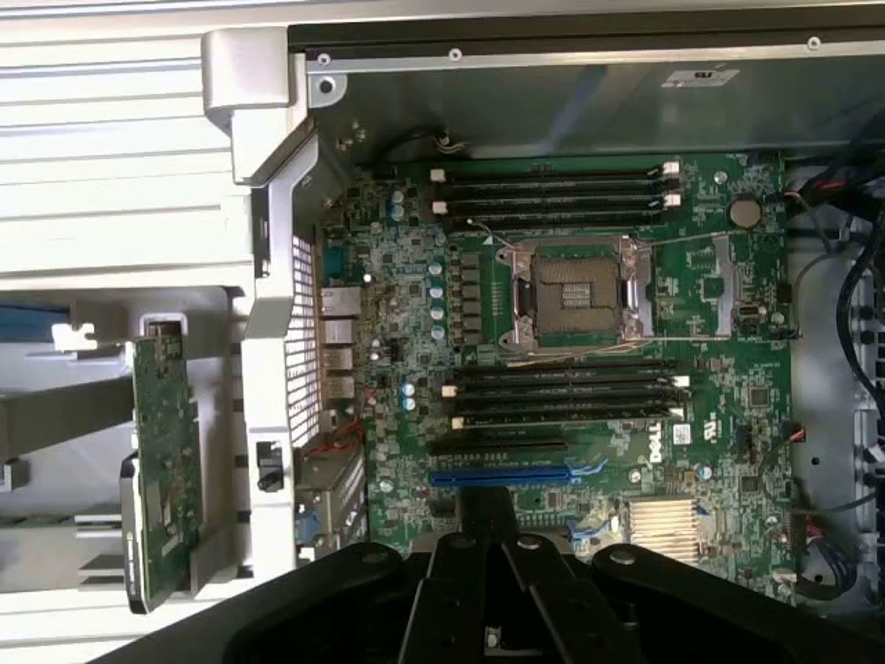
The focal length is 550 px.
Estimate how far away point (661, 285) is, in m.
0.355
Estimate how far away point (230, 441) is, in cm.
37.7
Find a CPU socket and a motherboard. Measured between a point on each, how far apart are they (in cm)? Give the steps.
CPU socket: pixel (575, 287), depth ~ 35.4 cm
Motherboard: pixel (560, 331), depth ~ 35.4 cm
Gap in the image plane ~ 3.1 cm
Depth gap = 35.4 - 35.4 = 0.0 cm
Straight-line distance = sqrt(gap in the image plane**2 + depth gap**2) = sqrt(3.1**2 + 0.0**2) = 3.1 cm
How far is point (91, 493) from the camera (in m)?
0.373
